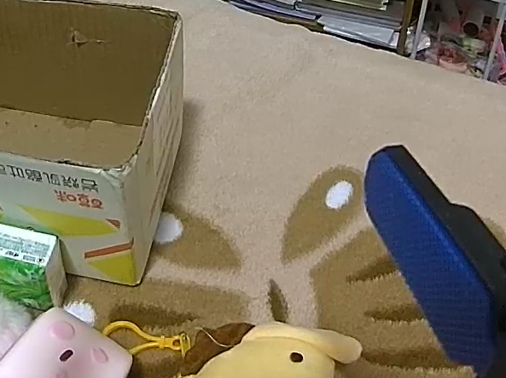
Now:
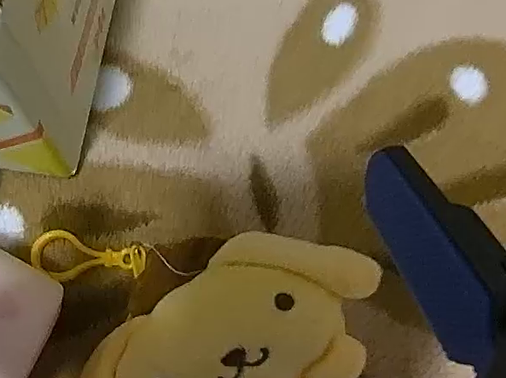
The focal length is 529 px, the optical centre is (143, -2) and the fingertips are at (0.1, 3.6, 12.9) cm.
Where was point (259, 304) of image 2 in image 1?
[280, 358]
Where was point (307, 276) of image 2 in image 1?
[312, 344]
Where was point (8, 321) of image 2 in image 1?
[101, 368]
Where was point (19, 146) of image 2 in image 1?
[109, 255]
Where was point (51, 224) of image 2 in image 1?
[117, 317]
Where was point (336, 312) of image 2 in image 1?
[331, 368]
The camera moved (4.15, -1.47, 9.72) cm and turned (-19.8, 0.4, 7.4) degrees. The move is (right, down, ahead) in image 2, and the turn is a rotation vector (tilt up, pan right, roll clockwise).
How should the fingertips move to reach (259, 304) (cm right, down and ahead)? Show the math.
Match in image 1: (280, 358)
Lens distortion: too large to triangulate
Depth by eye: about 14.3 cm
Right of the camera: about 3.6 cm
Down from the camera: about 9.7 cm
Offset = (right, down, depth) - fingertips = (3.6, 9.7, 14.3) - (0.1, 3.6, 12.9) = (3.5, 6.1, 1.4) cm
Between the fingers? no
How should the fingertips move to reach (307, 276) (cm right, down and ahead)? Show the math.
Match in image 1: (312, 344)
Lens distortion: too large to triangulate
Depth by eye: about 14.9 cm
Right of the camera: about 5.3 cm
Down from the camera: about 9.1 cm
Offset = (right, down, depth) - fingertips = (5.3, 9.1, 14.9) - (0.1, 3.6, 12.9) = (5.2, 5.5, 2.0) cm
Between the fingers? no
